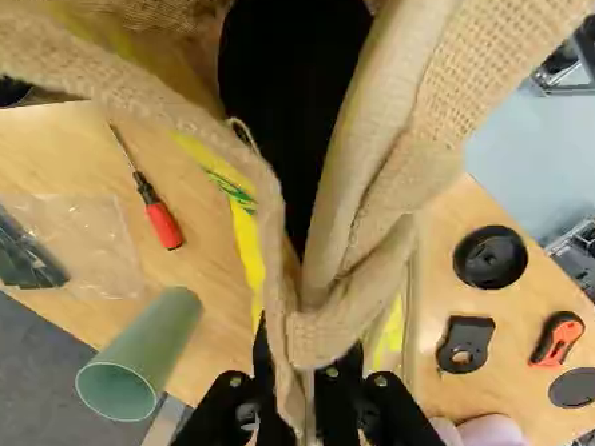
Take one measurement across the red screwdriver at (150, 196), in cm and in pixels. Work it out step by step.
Actual size ≈ 17.0 cm
Opposite edges: (116, 127), (175, 247)
Size in pixels = √((175 − 116)² + (247 − 127)²) = 134 px
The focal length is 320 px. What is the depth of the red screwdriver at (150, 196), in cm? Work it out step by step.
Depth = focal length × actual size ÷ size in pixels = 320 × 17.0 ÷ 134 = 40.6 cm
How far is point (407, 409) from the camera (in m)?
0.11
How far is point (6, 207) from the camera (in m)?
0.45
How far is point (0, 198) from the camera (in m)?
0.45
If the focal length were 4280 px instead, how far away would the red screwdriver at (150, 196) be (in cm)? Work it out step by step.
Depth = focal length × actual size ÷ size in pixels = 4280 × 17.0 ÷ 134 = 543.0 cm
